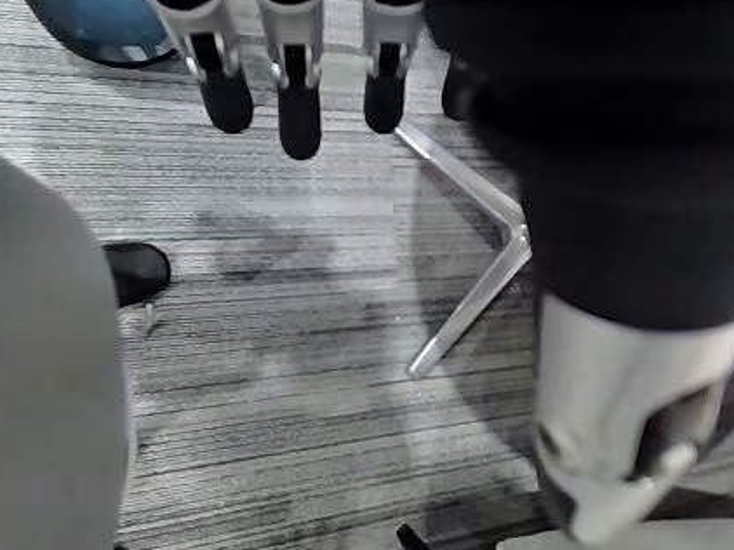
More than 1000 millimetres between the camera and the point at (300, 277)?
no
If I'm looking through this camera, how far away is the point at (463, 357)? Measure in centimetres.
69.0 centimetres
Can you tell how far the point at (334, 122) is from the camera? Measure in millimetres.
627 millimetres
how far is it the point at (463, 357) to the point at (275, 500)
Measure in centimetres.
28.2 centimetres
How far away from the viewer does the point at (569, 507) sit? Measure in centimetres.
8.2 centimetres
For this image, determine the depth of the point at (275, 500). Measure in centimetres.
60.1 centimetres
